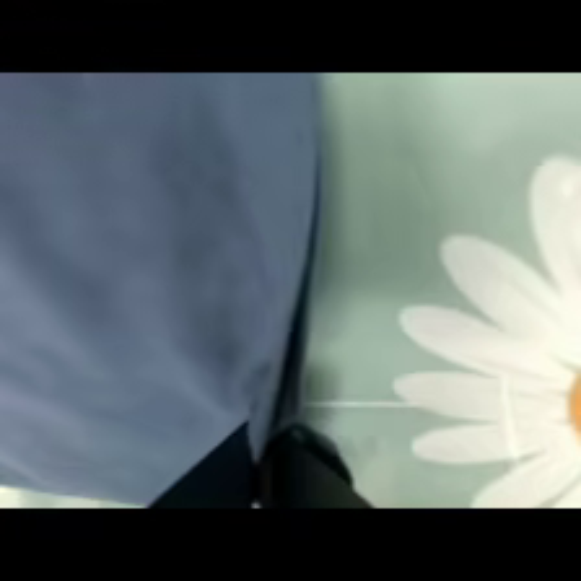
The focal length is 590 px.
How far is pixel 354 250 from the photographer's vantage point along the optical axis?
0.137m

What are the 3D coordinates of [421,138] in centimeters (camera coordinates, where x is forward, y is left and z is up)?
(11.4, -3.2, 3.5)

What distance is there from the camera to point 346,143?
4.82 inches

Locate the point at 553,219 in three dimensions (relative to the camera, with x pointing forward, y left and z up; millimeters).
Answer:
(114, -58, 20)

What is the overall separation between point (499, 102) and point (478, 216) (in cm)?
2.2

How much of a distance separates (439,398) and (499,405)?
14 millimetres

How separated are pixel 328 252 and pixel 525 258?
0.139 ft

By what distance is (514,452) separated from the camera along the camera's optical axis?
15.8cm

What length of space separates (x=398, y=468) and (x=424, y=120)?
0.106m

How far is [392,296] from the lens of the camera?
0.141 m

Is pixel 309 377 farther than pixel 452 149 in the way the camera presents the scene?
Yes

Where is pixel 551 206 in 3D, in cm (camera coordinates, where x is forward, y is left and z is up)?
(11.3, -5.7, 2.2)

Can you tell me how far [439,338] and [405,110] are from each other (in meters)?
0.055

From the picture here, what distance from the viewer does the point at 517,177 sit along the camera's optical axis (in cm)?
11.2

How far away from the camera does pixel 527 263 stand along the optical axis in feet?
0.400

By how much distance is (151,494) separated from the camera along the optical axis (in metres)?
0.235

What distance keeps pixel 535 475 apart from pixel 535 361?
0.138 feet

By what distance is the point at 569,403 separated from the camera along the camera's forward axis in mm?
143

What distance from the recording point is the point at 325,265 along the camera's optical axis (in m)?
0.143

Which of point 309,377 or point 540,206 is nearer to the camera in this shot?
point 540,206

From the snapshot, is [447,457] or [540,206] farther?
[447,457]
